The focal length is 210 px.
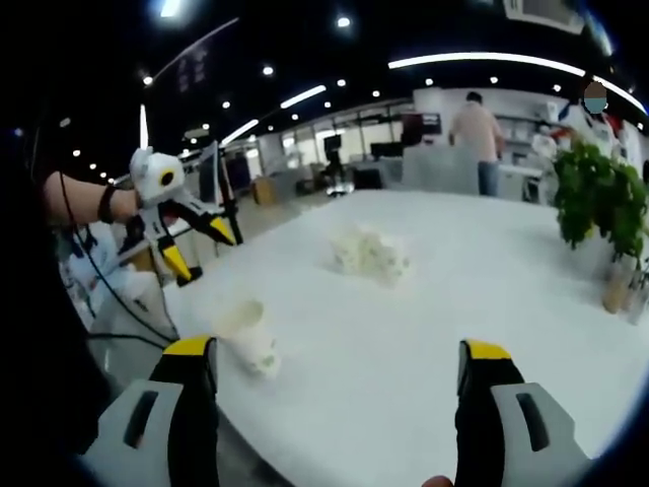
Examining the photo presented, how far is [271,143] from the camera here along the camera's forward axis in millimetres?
5452

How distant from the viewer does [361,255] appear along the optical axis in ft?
1.50

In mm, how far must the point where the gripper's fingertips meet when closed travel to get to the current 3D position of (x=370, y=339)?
188

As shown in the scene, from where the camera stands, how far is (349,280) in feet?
1.47

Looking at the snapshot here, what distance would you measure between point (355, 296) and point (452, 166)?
0.96 m

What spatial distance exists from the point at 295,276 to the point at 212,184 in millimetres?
487

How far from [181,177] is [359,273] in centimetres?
39.2

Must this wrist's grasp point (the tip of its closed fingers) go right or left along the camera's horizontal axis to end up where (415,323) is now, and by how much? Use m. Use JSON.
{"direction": "right", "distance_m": 0.113}

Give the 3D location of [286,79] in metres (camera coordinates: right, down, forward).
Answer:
(-0.997, -3.410, 3.330)

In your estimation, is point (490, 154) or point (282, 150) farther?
point (282, 150)

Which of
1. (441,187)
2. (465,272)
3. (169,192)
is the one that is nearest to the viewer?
(169,192)

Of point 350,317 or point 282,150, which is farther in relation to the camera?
point 282,150

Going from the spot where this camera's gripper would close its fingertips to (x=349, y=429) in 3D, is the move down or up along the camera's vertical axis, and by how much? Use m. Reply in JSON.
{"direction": "down", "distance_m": 0.142}

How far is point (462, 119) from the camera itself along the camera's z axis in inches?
66.37

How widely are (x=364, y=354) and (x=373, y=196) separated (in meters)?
1.00

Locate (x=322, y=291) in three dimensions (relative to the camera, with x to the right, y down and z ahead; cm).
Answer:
(-2.5, 8.9, 42.4)

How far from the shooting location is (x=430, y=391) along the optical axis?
19.5 cm

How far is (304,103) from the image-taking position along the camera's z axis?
4.95 meters

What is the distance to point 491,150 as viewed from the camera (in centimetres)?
164.5

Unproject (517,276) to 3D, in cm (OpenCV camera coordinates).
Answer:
(38.5, 6.2, 33.2)

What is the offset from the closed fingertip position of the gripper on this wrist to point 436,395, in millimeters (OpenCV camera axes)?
(106, 117, 59)

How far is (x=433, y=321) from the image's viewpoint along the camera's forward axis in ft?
0.98

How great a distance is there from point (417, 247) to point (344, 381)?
0.40m

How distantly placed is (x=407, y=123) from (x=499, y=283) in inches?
117.43

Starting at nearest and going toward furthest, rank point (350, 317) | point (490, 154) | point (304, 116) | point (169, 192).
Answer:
point (169, 192)
point (350, 317)
point (490, 154)
point (304, 116)

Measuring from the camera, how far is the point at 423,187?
109.8 centimetres

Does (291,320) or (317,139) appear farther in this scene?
(317,139)
